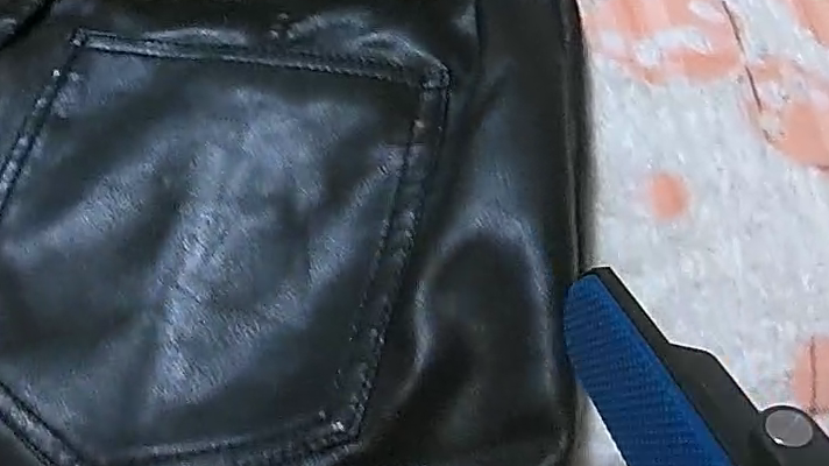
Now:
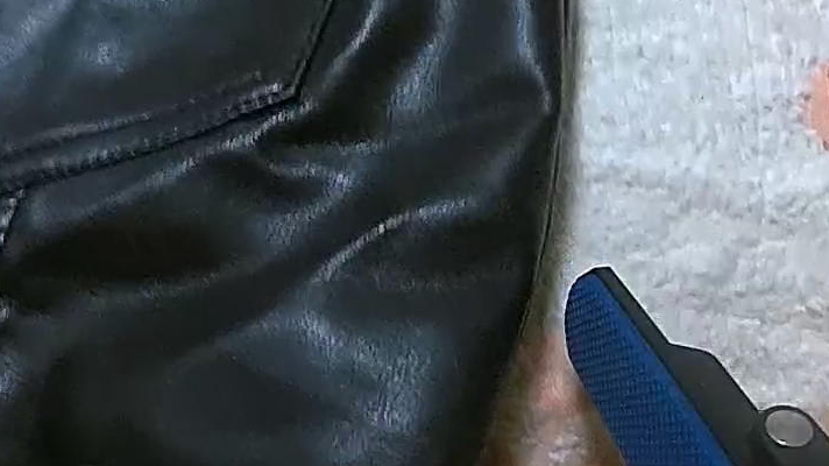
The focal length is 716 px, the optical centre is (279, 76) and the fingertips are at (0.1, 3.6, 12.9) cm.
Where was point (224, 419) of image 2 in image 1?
out of view
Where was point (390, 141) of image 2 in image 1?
out of view
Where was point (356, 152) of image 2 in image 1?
out of view
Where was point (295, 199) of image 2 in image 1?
out of view
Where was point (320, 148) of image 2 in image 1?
out of view
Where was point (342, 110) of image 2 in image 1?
[395, 446]
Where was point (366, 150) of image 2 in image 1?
out of view
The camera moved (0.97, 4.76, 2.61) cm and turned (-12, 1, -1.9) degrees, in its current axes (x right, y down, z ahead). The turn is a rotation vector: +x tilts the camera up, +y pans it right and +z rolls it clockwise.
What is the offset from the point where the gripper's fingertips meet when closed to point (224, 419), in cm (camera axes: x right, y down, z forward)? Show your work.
Match in image 1: out of view, so can't triangulate
Depth by eye ~ 11.4 cm
Right of the camera ~ -1.0 cm
Down from the camera ~ 6.0 cm
Offset = (right, down, depth) - fingertips = (-1.0, 6.0, 11.4) - (0.1, 3.6, 12.9) = (-1.1, 2.4, -1.5) cm
Between the fingers? no
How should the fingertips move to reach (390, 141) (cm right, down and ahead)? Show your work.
Match in image 1: out of view, so can't triangulate
Depth by eye ~ 13.5 cm
Right of the camera = (x - centre x) * depth / focal length = (390 - 279) * 13.5 / 716 = 2.1 cm
Down from the camera = (y - centre y) * depth / focal length = (141 - 76) * 13.5 / 716 = 1.2 cm
Offset = (right, down, depth) - fingertips = (2.1, 1.2, 13.5) - (0.1, 3.6, 12.9) = (2.0, -2.4, 0.6) cm
Between the fingers? no
